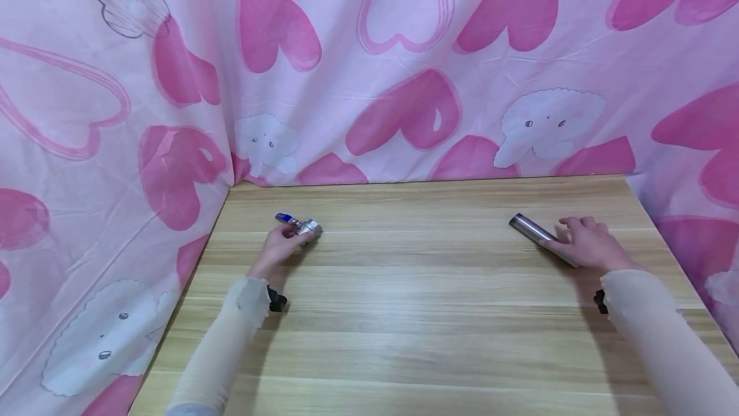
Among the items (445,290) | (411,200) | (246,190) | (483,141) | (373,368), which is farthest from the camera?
(246,190)

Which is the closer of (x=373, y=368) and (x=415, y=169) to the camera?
(x=373, y=368)

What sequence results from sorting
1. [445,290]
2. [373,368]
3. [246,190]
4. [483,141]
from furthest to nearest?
[246,190]
[483,141]
[445,290]
[373,368]

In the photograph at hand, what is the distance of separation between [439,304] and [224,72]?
625 mm

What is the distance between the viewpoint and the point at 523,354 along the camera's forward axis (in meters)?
0.449

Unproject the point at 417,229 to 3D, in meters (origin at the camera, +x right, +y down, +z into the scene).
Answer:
(0.109, 0.055, 0.600)

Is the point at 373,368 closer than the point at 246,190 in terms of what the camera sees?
Yes

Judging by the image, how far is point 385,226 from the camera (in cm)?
61.5

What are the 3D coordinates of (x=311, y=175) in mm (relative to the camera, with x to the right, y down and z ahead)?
(-142, -88, 675)

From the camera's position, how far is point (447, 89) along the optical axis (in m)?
0.511

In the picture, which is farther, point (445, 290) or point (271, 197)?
point (271, 197)

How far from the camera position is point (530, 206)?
603 millimetres

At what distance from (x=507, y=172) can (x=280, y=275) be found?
1.916ft

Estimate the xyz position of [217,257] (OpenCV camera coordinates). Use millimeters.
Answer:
(-343, 128, 611)

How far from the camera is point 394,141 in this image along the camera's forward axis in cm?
60.3

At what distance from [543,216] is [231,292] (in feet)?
2.077

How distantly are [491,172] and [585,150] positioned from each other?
7.61 inches

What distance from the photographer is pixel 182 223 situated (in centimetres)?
56.2

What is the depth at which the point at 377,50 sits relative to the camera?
0.442m

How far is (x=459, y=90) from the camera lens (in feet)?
1.675

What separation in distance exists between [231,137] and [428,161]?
459mm

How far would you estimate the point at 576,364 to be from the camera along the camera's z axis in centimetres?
43.6

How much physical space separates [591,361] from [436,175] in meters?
0.469
